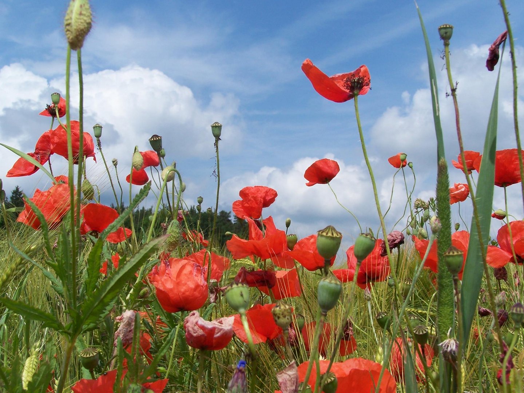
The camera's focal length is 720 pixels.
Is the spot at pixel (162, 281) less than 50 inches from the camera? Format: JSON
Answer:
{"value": true}
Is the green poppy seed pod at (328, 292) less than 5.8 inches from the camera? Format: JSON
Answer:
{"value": false}
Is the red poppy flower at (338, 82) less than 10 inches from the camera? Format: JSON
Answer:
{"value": false}
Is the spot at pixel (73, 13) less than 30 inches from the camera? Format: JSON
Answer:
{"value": true}
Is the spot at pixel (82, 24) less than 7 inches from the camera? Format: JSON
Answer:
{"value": false}
